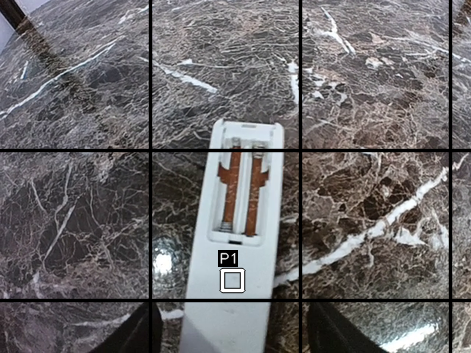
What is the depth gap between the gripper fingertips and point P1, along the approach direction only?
0.9 centimeters.
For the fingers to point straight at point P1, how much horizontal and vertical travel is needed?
Left: 0.1 centimeters, up: 0.9 centimeters.
